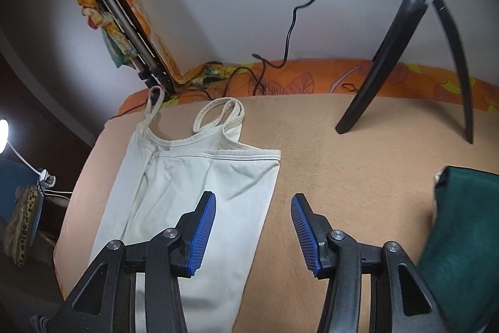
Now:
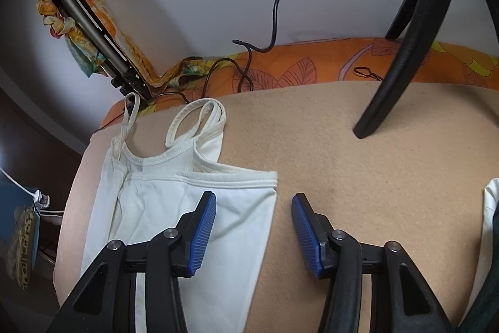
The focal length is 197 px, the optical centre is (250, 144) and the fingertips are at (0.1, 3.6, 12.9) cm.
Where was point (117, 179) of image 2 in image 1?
[145, 156]
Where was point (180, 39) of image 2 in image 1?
[206, 46]
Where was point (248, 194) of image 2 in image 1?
[261, 163]
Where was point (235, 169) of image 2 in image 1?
[252, 148]
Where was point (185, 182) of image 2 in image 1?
[211, 158]
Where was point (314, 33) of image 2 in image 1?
[315, 53]
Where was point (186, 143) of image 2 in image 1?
[211, 130]
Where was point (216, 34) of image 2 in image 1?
[239, 47]
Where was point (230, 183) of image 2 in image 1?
[248, 156]
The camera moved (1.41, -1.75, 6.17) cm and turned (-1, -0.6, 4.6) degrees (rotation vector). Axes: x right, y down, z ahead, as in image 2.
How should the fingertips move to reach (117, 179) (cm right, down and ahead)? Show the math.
Same point in image 1: (145, 156)
Lens distortion: too large to triangulate
Depth by eye ≈ 20.4 cm
Right of the camera ≈ -16.8 cm
Down from the camera ≈ 4.5 cm
Offset = (right, down, depth) − fingertips = (-16.8, 4.5, 20.4) − (0.1, 3.6, 12.9) = (-16.9, 0.9, 7.5) cm
Is that point where the fingertips would close? no
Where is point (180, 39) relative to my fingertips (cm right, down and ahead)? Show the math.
Same point in image 1: (206, 46)
Lens distortion: too large to triangulate
Depth by eye ≈ 24.9 cm
Right of the camera ≈ -10.4 cm
Down from the camera ≈ -15.5 cm
Offset = (right, down, depth) − fingertips = (-10.4, -15.5, 24.9) − (0.1, 3.6, 12.9) = (-10.5, -19.1, 12.0) cm
Is that point where the fingertips would close? no
